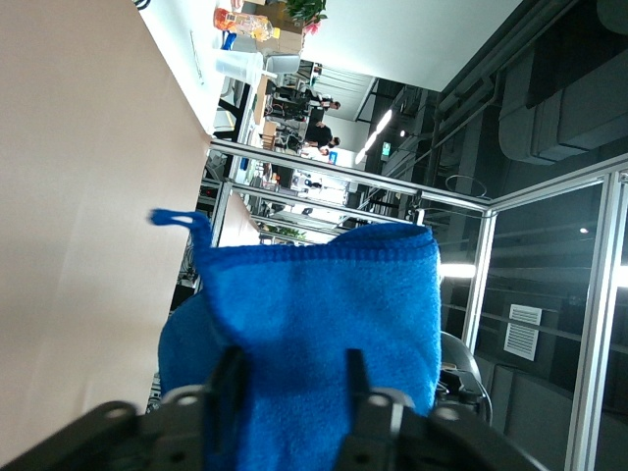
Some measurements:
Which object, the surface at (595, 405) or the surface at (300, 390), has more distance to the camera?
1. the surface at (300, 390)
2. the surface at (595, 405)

2. the surface at (595, 405)

